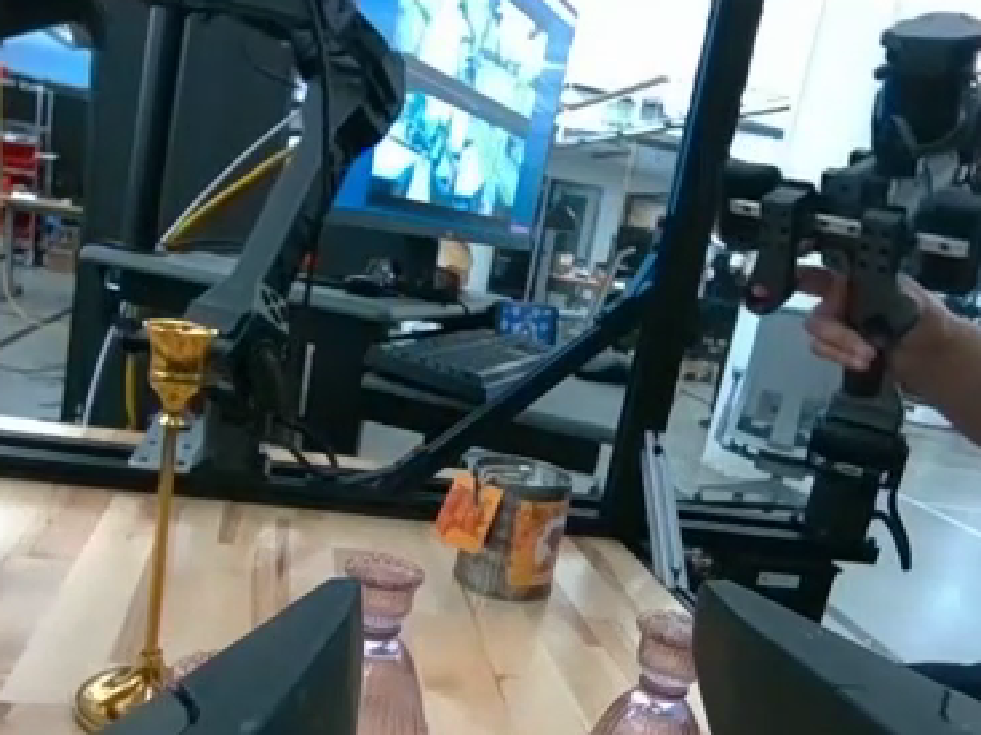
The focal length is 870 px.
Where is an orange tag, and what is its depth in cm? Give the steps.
Position in the image: (474, 501)
Edges: (452, 546), (479, 488)
Apparent span = √((479 − 452)² + (546 − 488)²) = 64 px
Real span ≈ 4.2 cm
Distance = focal length × real span ÷ apparent span = 870 × 4.2 ÷ 64 = 57.1 cm
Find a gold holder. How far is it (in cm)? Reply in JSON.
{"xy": [188, 346], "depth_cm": 37.7}
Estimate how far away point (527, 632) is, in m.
0.512
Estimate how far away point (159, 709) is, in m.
0.071
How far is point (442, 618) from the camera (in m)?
0.511
